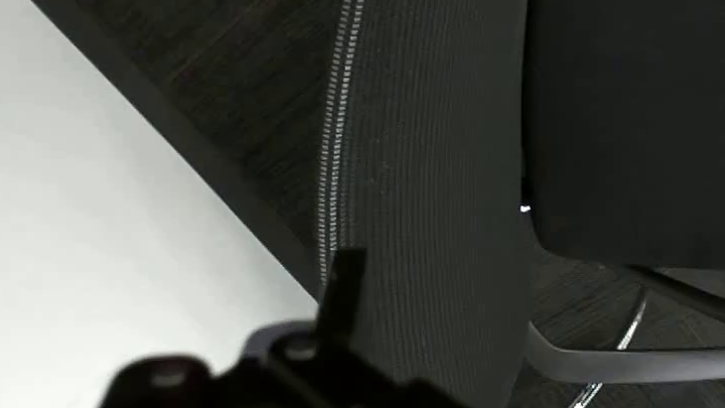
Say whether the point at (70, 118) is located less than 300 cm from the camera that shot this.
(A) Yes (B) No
A
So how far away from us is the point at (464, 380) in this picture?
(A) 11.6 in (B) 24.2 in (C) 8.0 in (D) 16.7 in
B
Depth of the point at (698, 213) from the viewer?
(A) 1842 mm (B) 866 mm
B
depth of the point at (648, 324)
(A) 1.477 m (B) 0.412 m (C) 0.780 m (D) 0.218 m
A
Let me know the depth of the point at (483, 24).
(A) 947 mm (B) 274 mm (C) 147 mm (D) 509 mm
D
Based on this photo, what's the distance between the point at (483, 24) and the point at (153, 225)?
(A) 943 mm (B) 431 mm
A
